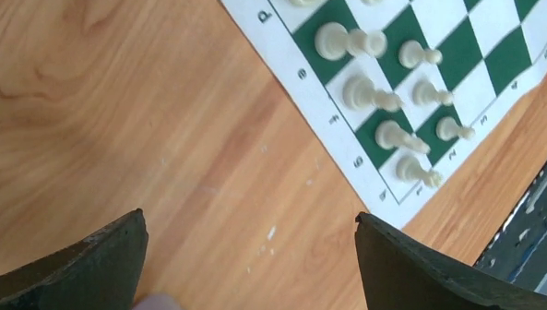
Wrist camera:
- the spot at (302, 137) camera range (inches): 9
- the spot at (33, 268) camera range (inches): 3
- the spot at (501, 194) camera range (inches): 14
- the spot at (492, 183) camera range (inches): 13
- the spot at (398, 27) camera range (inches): 10
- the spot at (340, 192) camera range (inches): 10
